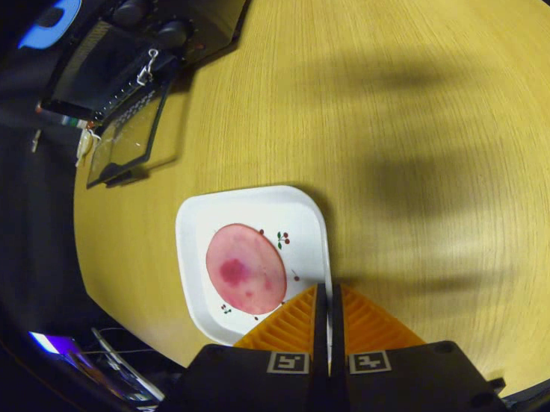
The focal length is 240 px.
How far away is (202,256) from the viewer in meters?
0.201

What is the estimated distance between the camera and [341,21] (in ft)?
0.566

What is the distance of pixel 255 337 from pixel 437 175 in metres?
0.147

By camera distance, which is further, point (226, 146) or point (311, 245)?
point (226, 146)

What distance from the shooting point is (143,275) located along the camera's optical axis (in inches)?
11.31

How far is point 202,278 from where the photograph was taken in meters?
0.202

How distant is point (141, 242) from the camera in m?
0.290

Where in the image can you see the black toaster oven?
[161,24]

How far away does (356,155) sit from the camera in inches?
6.12

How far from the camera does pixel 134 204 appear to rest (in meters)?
0.309

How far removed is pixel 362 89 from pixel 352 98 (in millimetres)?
13

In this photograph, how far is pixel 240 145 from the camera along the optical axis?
0.210 m

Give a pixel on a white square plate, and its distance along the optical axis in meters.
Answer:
(296, 217), 0.160 meters

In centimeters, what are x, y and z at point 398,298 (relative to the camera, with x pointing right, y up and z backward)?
(7.6, -7.3, -13.2)

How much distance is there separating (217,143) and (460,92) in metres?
0.220

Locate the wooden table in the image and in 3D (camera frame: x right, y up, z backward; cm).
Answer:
(460, 136), at (12.0, 5.1, -11.7)

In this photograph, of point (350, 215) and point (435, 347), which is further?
point (350, 215)

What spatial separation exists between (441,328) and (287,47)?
322mm

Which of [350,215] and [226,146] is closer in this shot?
[350,215]

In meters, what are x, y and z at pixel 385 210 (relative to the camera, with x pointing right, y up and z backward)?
(0.070, -0.004, -0.142)
